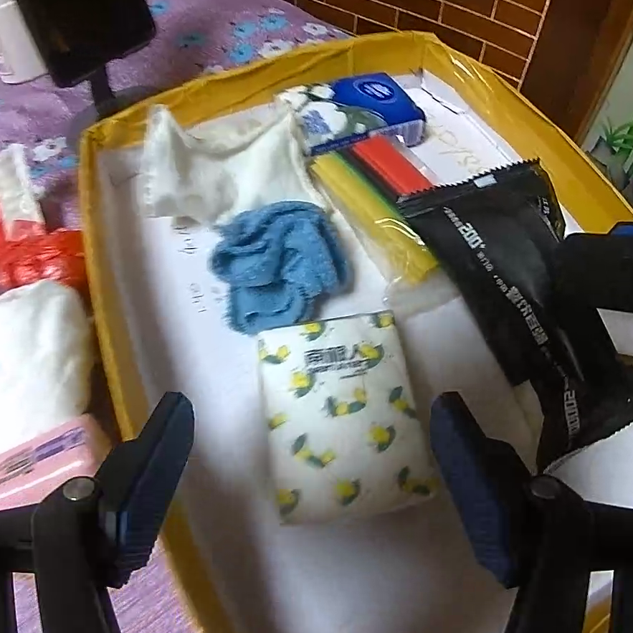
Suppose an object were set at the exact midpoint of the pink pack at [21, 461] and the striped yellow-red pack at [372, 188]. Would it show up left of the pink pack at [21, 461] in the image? No.
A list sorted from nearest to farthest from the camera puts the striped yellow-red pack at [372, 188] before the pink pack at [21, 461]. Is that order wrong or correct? Wrong.
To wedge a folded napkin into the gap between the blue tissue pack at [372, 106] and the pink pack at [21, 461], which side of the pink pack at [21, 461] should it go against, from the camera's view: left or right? Right.
